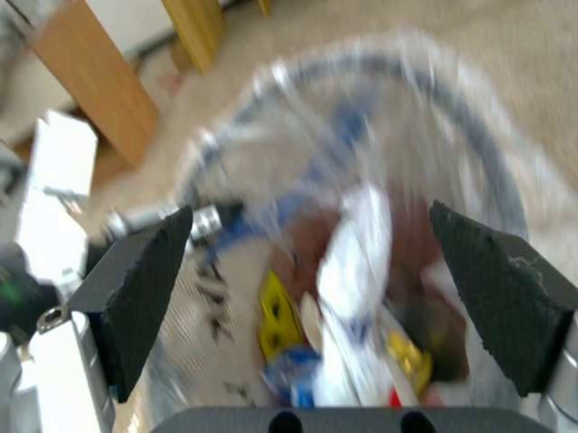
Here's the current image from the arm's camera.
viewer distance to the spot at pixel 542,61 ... 67.5cm.
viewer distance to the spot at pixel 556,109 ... 59.9cm.
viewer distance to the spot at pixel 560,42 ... 67.8cm.
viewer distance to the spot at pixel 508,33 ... 76.2cm.
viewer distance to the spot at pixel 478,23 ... 83.1cm.
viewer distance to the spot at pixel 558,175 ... 53.4cm.
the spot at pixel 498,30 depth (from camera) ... 78.6cm.
